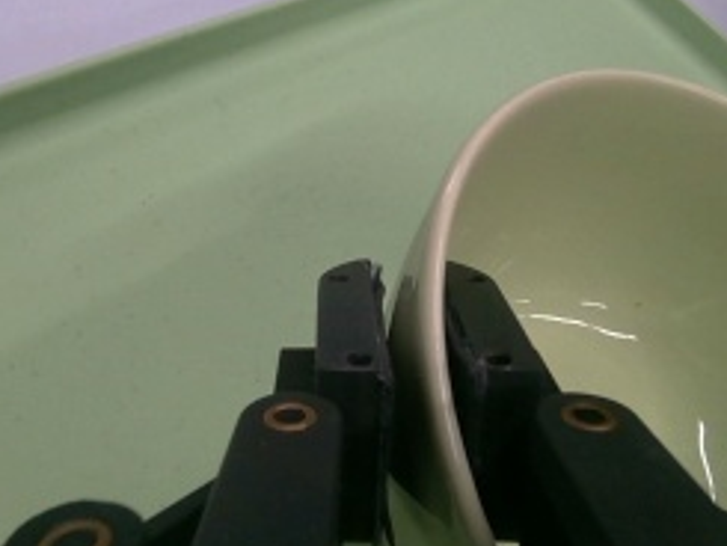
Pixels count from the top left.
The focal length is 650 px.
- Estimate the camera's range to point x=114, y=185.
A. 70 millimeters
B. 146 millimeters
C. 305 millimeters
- B
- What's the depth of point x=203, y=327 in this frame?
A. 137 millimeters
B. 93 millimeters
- A
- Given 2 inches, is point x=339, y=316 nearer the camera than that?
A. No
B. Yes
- A
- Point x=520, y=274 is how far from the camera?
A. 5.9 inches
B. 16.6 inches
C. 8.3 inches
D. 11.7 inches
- A
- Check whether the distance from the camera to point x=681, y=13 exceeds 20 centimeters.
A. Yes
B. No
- A
